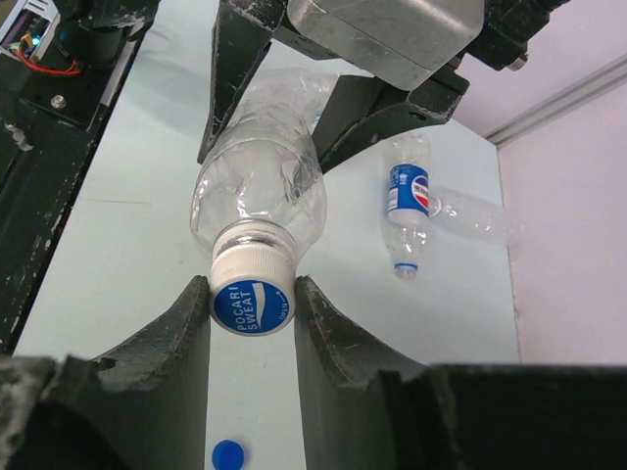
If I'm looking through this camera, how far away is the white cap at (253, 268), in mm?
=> around 133 mm
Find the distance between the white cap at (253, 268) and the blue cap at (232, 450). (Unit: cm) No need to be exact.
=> around 34 cm
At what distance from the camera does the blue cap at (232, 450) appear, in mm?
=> around 410 mm
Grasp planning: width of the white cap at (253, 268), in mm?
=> around 28 mm
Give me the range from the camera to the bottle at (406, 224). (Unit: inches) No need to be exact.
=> around 24 in
